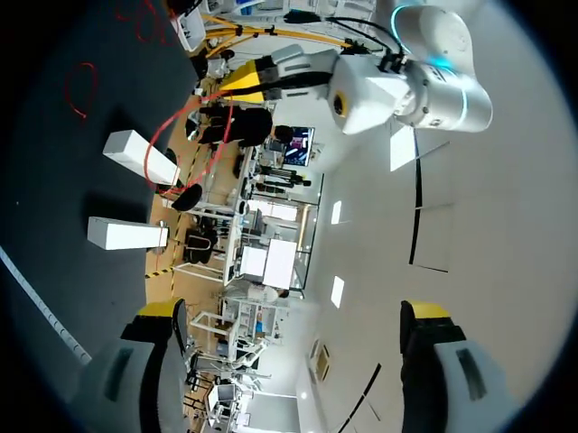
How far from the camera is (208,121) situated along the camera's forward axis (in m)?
2.125

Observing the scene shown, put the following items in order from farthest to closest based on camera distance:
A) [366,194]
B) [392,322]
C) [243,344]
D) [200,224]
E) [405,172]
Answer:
[243,344] > [366,194] > [200,224] > [405,172] > [392,322]

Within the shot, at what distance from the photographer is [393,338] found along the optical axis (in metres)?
1.601

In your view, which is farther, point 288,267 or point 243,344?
point 243,344

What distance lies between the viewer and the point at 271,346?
4.437 metres

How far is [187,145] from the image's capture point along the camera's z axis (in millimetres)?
1859

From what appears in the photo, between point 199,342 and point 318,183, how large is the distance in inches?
212.05

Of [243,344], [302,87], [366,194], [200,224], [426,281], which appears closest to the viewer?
[302,87]

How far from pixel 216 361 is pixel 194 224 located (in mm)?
2049

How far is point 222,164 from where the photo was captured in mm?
3207

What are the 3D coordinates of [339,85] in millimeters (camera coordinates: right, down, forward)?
(45, -135, 150)

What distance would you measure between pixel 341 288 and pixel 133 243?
12.173 feet

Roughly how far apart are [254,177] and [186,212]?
39.09 inches

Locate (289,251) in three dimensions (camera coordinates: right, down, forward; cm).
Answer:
(-5.6, 38.7, 240.2)

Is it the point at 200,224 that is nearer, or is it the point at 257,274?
the point at 257,274

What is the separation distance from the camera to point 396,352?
1452 mm

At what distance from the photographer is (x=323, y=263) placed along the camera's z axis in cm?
517.9

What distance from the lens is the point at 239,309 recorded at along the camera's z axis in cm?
417.7

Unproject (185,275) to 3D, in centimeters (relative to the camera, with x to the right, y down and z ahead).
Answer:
(-154.5, 78.2, 232.5)

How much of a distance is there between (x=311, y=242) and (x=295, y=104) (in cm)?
377.2

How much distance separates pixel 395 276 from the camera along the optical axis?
77.30 inches

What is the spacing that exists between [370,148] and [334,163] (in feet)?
7.193
